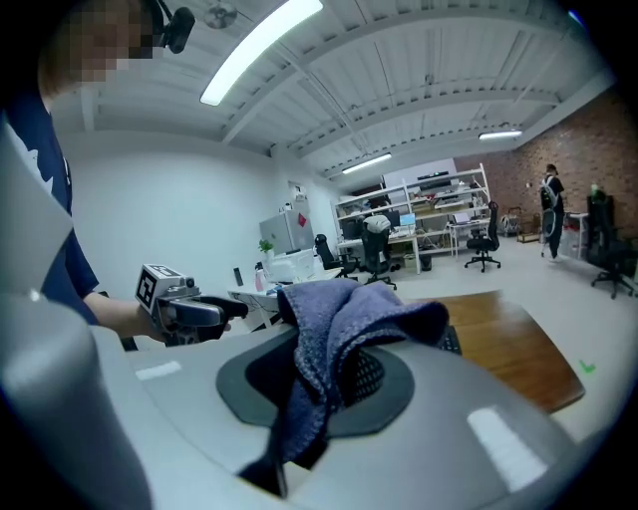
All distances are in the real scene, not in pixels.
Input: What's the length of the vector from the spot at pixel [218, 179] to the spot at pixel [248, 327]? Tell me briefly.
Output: That's roughly 189 cm.
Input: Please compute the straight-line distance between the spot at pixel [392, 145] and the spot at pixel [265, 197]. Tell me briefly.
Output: Best guess: 323 cm.
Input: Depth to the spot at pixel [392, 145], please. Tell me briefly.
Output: 302 cm from the camera.
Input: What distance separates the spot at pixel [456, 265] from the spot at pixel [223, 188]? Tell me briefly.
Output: About 395 cm.
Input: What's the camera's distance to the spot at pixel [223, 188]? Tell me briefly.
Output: It's about 161 cm away.
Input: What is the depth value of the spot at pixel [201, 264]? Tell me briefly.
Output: Its depth is about 134 cm.
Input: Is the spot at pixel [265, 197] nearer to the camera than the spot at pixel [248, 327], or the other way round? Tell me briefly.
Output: The spot at pixel [248, 327], it seems.
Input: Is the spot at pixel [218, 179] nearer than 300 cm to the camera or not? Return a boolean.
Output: true
